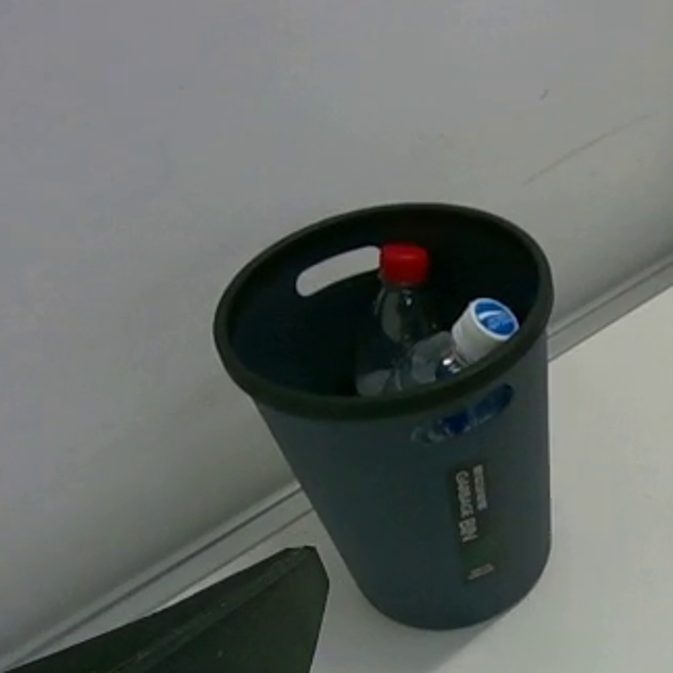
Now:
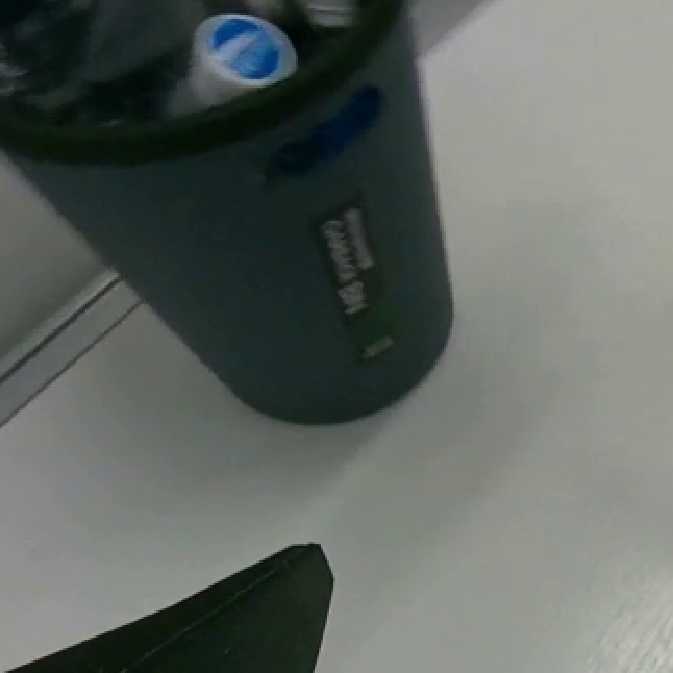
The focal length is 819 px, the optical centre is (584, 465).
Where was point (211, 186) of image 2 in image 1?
[384, 440]
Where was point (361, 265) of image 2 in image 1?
[478, 506]
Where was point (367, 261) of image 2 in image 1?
[483, 504]
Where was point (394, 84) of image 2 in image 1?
[524, 385]
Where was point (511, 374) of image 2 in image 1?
[590, 609]
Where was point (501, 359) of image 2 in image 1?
[584, 595]
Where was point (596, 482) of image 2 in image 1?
out of view
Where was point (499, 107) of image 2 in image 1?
[617, 393]
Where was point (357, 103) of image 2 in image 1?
[495, 395]
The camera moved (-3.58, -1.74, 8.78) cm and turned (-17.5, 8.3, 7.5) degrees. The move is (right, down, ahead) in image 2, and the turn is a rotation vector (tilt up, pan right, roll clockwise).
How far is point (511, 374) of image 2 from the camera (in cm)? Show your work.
In image 1: (590, 609)
Lens distortion: small
Corrected for the turn = (590, 609) rotated by (17.5, -8.3, -7.5) degrees = (473, 363)
Shift in x = 473 - 511 = -38 px
Pixels from centre = 473 - 584 = -111 px
Depth = (focal length * move right - pixels from centre * move ahead) / shift = (819 * (-3.58) - (-111) * 8.78) / (-38) = (-2932.02 - (-974.58)) / (-38) = -1957.44 / (-38) = 51.5 cm
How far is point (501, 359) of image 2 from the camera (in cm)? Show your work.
In image 1: (584, 595)
Lens distortion: small
Corrected for the turn = (584, 595) rotated by (17.5, -8.3, -7.5) degrees = (465, 350)
Shift in x = 465 - 501 = -36 px
Pixels from centre = 465 - 584 = -119 px
Depth = (focal length * move right - pixels from centre * move ahead) / shift = (819 * (-3.58) - (-119) * 8.78) / (-36) = (-2932.02 - (-1044.82)) / (-36) = -1887.2 / (-36) = 52.4 cm
